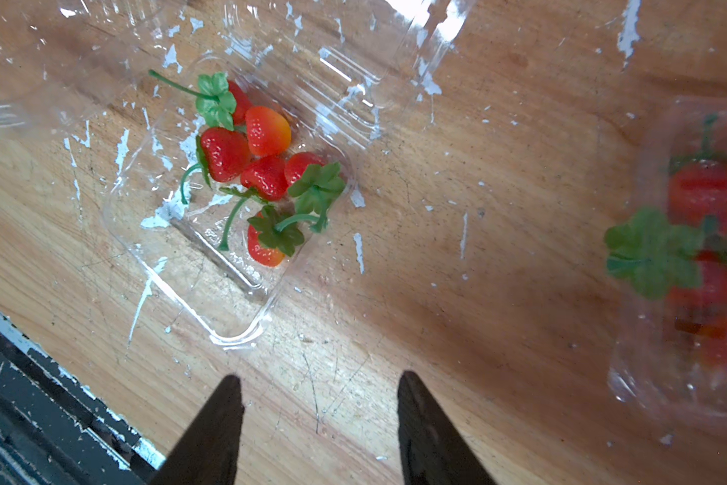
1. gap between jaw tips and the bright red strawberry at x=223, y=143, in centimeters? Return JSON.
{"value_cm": 11.8}
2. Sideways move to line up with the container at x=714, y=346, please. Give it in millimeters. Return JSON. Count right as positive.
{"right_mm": 164}
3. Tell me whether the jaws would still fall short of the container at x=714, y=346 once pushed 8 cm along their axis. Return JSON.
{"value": false}
